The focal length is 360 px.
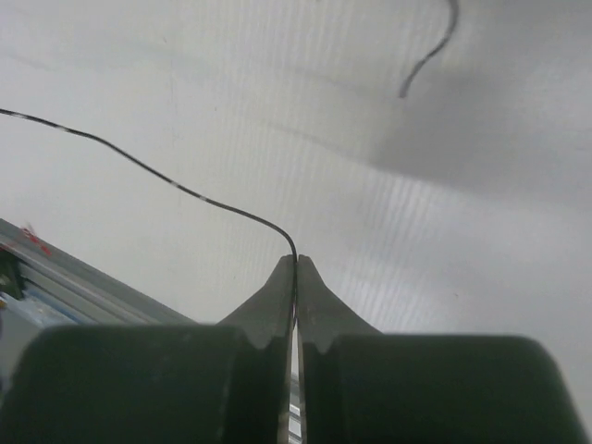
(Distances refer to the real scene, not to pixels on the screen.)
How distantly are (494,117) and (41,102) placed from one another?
1.088 ft

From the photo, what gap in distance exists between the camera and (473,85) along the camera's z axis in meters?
0.173

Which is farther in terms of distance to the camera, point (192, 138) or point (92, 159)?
point (92, 159)

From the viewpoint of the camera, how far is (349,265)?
0.241 meters

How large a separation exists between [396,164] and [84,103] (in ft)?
0.783

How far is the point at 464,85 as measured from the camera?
0.573 ft

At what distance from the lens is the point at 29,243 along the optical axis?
1.309ft

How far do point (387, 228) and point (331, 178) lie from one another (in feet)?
0.147

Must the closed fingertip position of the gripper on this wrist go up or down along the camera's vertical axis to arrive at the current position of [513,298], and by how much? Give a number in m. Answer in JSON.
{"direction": "down", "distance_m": 0.025}

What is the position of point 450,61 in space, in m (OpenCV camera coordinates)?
(0.071, -0.076, 0.173)

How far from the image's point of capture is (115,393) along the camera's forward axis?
0.032 meters

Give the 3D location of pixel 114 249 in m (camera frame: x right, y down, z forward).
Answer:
(-0.174, 0.024, 0.337)

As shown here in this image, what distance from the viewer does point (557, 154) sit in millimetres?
171

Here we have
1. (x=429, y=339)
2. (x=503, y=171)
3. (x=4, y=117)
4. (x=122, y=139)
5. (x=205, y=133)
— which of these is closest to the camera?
(x=429, y=339)

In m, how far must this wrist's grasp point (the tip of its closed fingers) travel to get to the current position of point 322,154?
0.090

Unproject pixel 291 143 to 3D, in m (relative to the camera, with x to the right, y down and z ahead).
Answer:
(-0.006, -0.048, 0.222)

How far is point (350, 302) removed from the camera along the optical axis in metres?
0.252

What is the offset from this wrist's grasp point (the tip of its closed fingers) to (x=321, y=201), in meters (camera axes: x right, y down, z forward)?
(0.014, -0.032, 0.080)

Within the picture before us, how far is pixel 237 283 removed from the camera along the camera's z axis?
289mm

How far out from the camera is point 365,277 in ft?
0.786

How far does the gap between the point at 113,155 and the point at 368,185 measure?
20.4 centimetres

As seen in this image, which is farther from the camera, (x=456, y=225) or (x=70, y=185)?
(x=70, y=185)

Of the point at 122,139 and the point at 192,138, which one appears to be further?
the point at 122,139

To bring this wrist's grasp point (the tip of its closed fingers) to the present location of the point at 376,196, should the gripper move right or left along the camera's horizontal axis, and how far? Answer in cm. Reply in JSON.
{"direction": "right", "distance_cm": 4.5}

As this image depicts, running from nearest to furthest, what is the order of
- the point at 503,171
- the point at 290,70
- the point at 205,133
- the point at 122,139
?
the point at 503,171, the point at 290,70, the point at 205,133, the point at 122,139

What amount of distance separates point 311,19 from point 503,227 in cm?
14.8

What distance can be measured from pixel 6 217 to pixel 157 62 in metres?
0.296
